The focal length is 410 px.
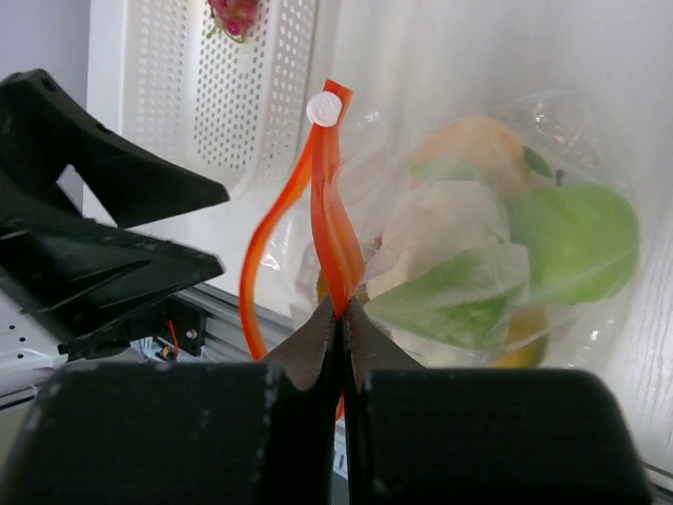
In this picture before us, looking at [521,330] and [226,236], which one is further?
[226,236]

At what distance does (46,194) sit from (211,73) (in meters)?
0.375

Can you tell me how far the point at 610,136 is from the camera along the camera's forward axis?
1.042 feet

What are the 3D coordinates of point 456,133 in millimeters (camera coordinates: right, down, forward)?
(108, -95, 366)

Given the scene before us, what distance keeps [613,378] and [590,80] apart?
239 millimetres

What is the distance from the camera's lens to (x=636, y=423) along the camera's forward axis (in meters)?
0.326

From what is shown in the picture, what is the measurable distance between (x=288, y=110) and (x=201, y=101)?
0.189 meters

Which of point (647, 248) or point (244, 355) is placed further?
point (244, 355)

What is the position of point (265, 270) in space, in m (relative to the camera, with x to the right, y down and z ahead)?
(-0.086, 0.036, 0.519)

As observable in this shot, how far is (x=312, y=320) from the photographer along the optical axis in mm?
116

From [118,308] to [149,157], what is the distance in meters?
0.099

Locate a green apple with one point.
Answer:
(577, 240)

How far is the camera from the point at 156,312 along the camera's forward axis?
0.595 m

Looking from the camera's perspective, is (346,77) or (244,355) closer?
(346,77)

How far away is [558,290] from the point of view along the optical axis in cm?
30.4

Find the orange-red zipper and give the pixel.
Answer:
(333, 201)

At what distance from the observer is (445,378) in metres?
0.035

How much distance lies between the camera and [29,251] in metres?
0.187

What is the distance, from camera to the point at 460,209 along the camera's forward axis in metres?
0.291
